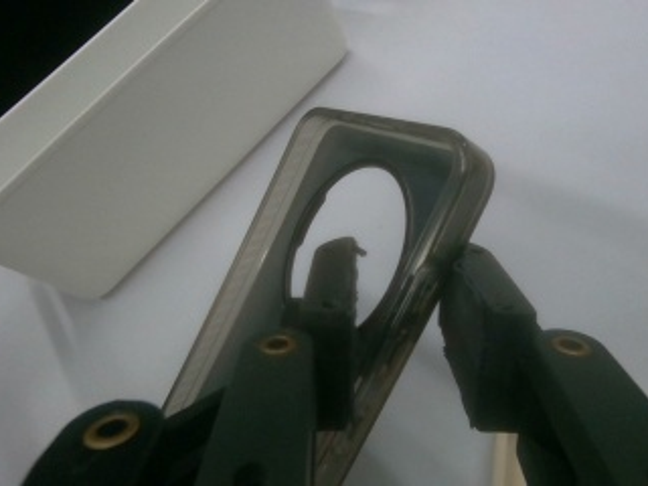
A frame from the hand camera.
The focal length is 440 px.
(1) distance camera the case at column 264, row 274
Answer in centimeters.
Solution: 12.5 cm
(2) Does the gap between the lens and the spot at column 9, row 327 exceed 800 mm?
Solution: No
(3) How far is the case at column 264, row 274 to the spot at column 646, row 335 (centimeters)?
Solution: 13.9 cm
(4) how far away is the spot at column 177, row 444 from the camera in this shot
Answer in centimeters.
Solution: 6.4 cm
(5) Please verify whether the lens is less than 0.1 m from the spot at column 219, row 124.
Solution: No
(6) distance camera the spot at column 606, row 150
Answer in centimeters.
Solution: 19.6 cm
